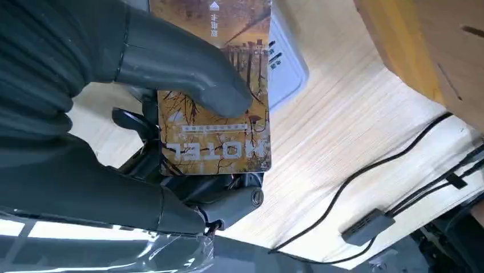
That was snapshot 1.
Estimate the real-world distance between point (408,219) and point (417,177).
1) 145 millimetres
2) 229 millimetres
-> 1
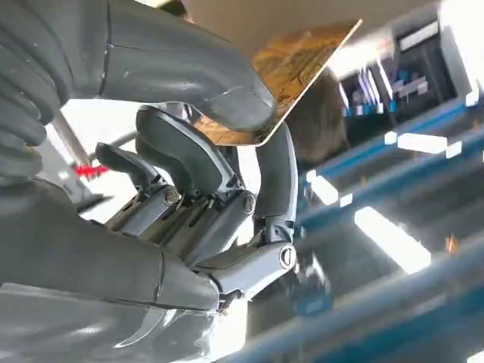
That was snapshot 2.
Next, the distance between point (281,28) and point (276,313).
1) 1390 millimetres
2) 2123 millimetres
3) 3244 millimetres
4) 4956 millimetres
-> 3
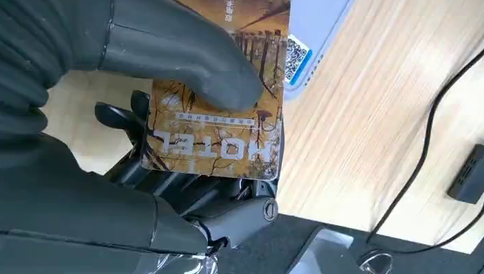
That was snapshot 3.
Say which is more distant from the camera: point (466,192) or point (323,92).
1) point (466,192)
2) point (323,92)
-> 1
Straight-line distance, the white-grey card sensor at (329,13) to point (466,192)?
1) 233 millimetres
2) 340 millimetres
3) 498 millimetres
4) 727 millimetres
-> 2
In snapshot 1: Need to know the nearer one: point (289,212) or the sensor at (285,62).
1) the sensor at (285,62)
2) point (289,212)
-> 1
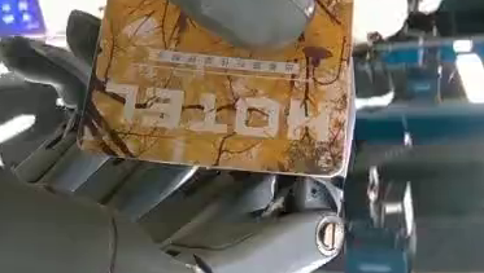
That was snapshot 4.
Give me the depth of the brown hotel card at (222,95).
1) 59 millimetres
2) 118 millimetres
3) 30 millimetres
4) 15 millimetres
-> 2
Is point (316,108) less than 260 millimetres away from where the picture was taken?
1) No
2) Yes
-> 2
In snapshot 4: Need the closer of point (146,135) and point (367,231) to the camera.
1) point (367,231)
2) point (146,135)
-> 2
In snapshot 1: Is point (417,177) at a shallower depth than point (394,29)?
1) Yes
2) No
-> 2
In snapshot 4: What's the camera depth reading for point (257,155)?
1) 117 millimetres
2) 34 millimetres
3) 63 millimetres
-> 1
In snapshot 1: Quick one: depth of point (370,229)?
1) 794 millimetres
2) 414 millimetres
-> 2
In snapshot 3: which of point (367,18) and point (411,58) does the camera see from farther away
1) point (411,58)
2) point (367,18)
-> 1
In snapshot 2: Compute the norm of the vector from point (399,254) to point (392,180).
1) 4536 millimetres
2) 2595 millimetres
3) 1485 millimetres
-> 3
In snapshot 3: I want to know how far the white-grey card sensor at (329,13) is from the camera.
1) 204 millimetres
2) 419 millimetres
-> 1
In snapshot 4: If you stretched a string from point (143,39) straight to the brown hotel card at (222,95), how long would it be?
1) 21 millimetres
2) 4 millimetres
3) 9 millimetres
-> 1
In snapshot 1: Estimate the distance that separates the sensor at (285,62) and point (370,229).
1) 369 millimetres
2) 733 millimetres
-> 1
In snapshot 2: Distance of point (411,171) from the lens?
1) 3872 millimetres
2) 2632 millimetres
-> 1
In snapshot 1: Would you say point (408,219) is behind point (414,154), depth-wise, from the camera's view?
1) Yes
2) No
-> 1
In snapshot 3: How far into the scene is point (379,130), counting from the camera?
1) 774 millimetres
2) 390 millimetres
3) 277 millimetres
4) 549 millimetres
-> 3
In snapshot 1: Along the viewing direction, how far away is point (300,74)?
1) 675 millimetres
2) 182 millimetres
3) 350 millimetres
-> 2
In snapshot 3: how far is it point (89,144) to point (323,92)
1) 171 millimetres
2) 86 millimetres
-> 1
